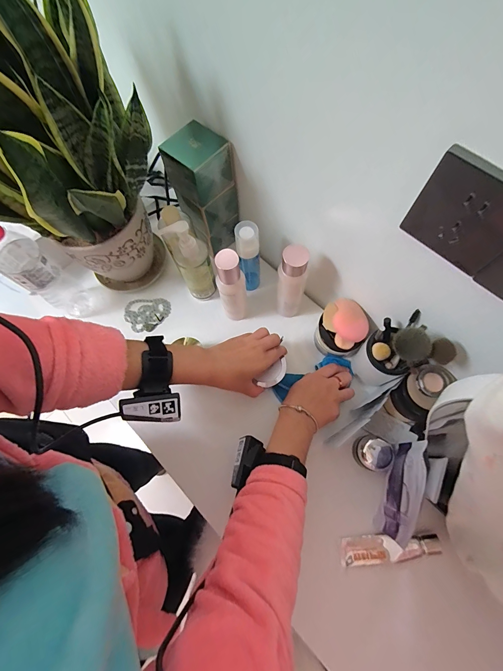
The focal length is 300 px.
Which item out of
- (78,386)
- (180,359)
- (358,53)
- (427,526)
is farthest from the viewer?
(358,53)

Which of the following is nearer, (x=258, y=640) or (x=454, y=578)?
(x=258, y=640)

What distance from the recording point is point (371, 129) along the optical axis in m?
0.664

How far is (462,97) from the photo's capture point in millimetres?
636

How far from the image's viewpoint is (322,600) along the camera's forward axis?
406 millimetres

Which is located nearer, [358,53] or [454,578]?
[454,578]

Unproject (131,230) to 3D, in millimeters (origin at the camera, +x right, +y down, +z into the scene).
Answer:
(-186, -163, 470)

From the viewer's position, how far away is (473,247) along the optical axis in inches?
10.57

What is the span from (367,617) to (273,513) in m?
0.245

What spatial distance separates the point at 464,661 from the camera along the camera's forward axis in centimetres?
40.2

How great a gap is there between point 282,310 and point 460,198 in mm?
327

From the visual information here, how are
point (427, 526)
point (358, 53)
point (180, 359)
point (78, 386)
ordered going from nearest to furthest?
1. point (78, 386)
2. point (180, 359)
3. point (427, 526)
4. point (358, 53)

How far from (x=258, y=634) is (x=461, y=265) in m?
0.361

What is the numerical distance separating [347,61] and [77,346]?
62.7cm

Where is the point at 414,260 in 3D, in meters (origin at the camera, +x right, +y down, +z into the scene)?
(0.228, -0.105, 0.421)

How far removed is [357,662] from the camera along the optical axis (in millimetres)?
396

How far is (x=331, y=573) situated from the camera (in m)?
0.419

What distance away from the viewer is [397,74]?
1.878ft

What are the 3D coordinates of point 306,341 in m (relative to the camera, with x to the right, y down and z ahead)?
(0.099, 0.011, 0.549)

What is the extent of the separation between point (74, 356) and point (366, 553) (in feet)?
1.531

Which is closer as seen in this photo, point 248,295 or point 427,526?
point 427,526

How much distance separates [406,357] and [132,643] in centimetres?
35.9

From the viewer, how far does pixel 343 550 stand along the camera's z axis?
1.413ft
